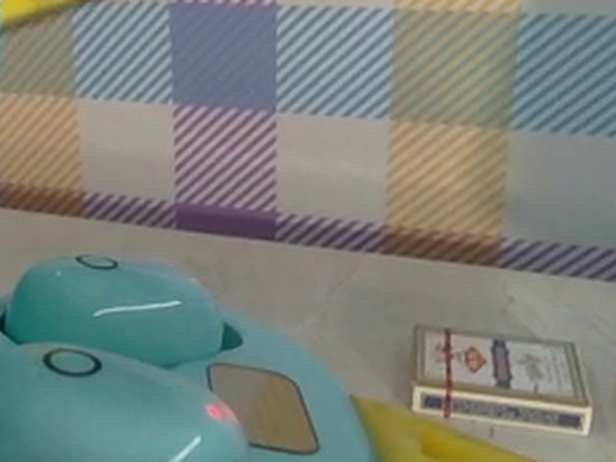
**Can you see whether point (558, 159) or point (407, 312) is farther from the camera?
A. point (407, 312)
B. point (558, 159)**
B

**Say which is nearer to the lens: point (515, 147) or point (12, 203).
A. point (515, 147)
B. point (12, 203)**
A

**Tell me the distance from the camera to point (43, 182).
A. 51.0 cm
B. 82.2 cm**
B

